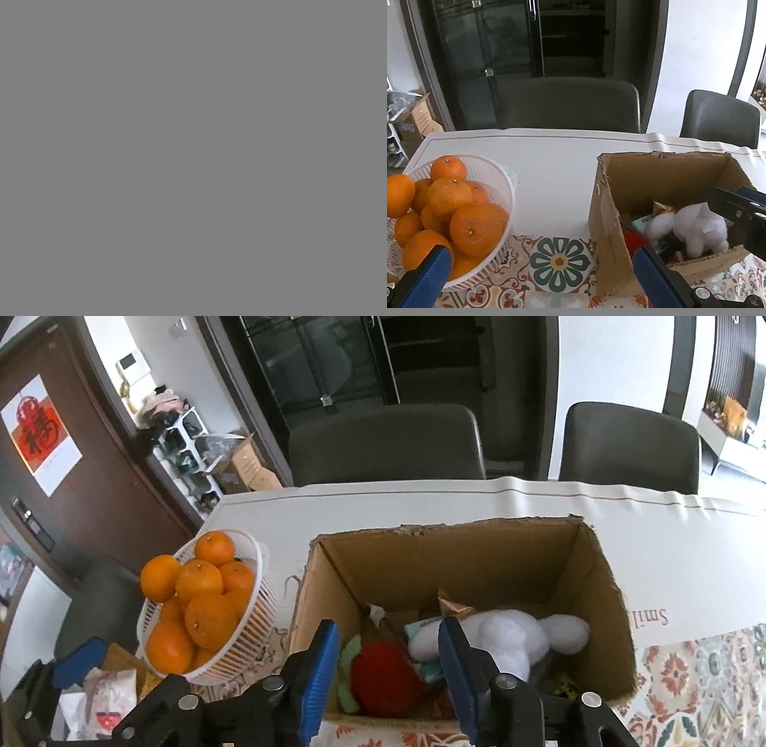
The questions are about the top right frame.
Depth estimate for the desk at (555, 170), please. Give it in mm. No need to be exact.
roughly 458 millimetres

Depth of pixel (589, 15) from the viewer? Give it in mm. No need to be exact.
roughly 2573 millimetres

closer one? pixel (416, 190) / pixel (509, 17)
pixel (416, 190)

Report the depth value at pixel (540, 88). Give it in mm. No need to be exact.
roughly 534 millimetres

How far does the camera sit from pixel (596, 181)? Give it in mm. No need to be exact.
roughly 280 millimetres

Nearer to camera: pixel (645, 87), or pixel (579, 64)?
pixel (645, 87)

